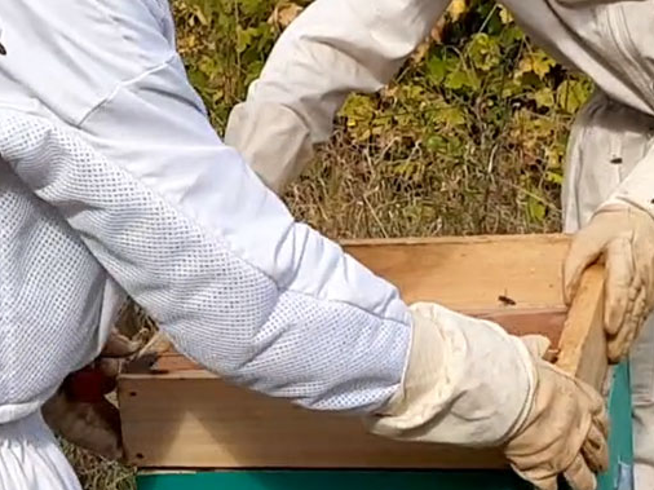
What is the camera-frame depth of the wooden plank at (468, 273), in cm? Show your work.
Edges: (343, 247), (568, 240)
True span across the view ≈ 30.2 cm
Apparent span = sqrt((568 - 343)^2 + (247 - 240)^2) = 225 px
Focal length ≈ 1880 px
Depth = focal length * true span / apparent span = 1880 * 30.2 / 225 = 252.3 cm
